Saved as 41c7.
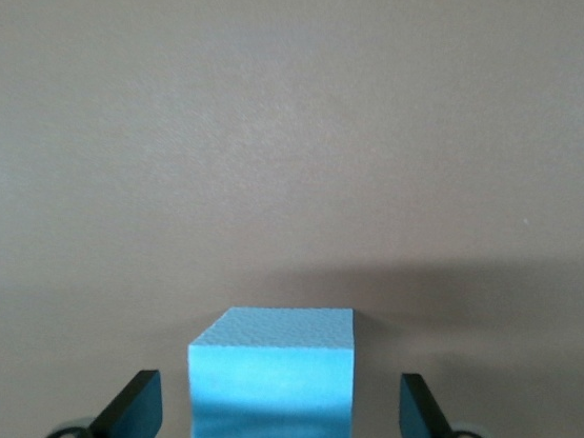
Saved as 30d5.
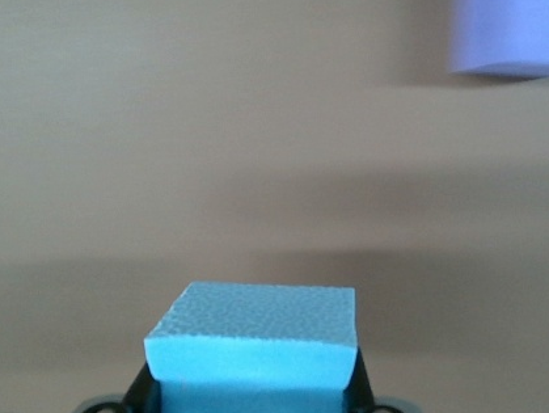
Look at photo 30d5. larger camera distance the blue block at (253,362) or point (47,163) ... point (47,163)
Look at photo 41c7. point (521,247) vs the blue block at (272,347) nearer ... the blue block at (272,347)
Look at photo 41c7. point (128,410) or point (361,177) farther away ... point (361,177)
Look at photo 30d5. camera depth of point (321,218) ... 31.3 cm
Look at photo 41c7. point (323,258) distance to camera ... 19.3 cm
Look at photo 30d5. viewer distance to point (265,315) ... 15.4 cm
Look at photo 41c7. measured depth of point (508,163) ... 18.1 cm
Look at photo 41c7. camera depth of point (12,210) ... 21.3 cm
